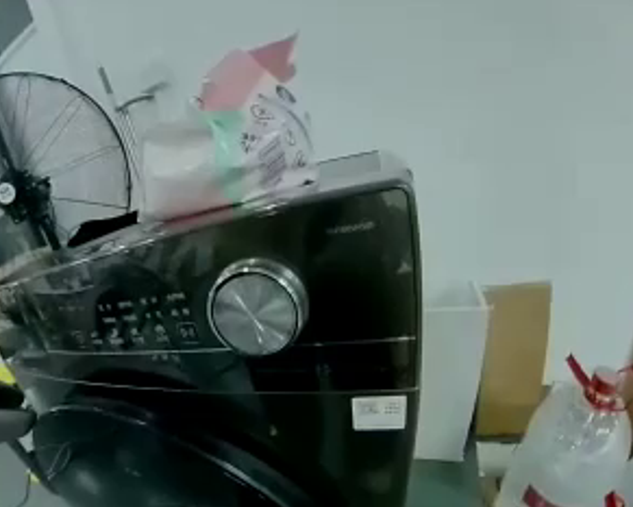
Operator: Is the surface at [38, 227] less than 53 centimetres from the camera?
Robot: No
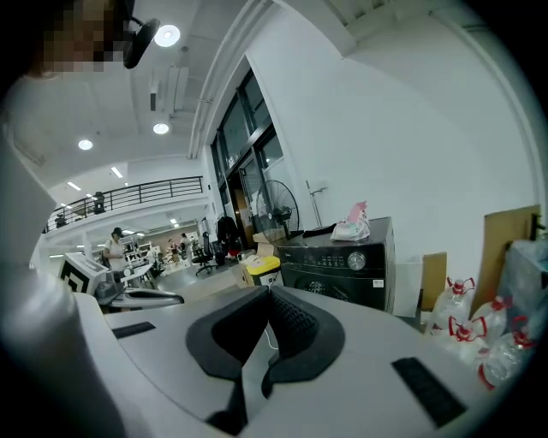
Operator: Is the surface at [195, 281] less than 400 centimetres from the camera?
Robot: Yes
